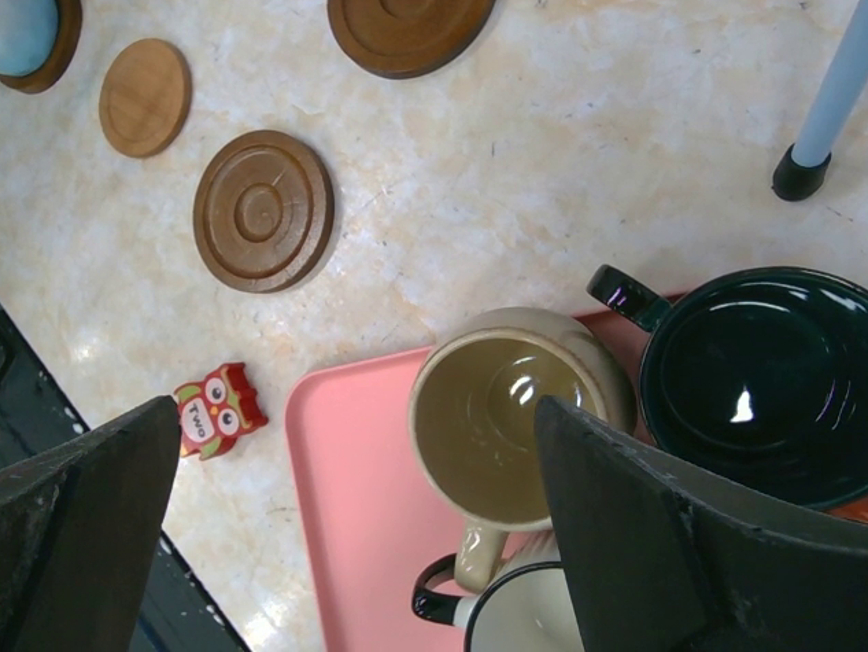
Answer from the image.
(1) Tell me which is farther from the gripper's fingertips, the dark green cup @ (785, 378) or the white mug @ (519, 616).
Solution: The dark green cup
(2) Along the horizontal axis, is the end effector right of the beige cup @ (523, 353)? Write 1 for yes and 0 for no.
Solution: 0
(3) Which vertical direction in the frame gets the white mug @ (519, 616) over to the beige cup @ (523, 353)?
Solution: Up
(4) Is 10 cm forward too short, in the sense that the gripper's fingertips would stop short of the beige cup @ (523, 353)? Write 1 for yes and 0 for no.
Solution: 0
